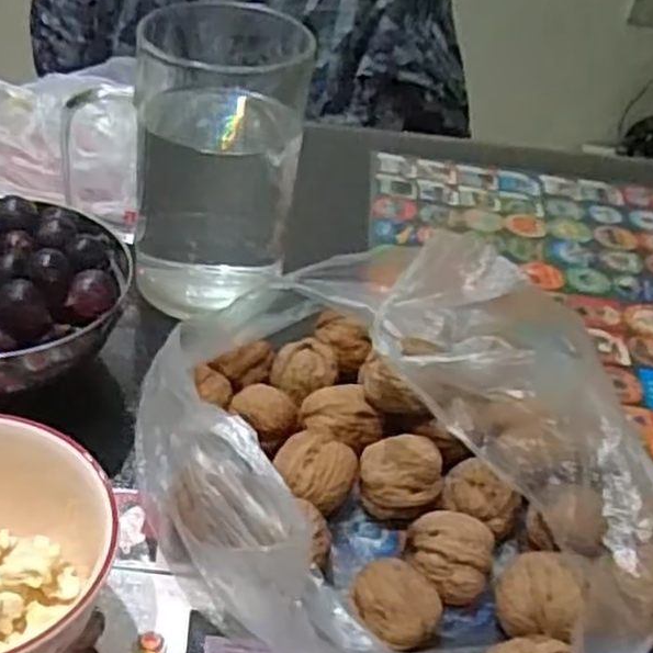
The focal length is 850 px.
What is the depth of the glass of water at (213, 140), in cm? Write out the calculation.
Edge pixels: (223, 2), (203, 314)
True size ≈ 17.3 cm
Apparent size = √((223 - 203)² + (314 - 2)²) = 313 px
Depth = focal length × true size / apparent size = 850 × 17.3 / 313 = 47.0 cm
